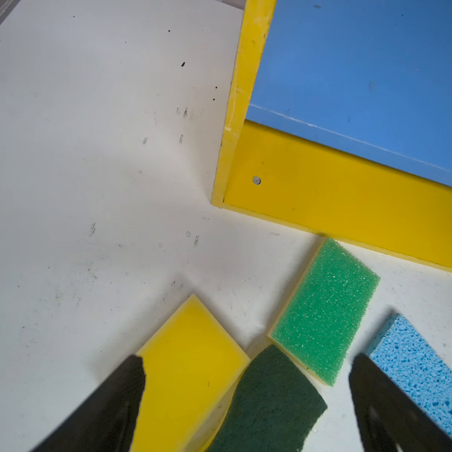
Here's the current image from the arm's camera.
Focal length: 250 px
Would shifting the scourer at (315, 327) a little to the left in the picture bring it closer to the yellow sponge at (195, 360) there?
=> Yes.
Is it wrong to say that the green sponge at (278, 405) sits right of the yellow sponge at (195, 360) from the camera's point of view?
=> No.
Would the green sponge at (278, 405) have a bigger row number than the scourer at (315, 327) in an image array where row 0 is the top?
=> Yes.
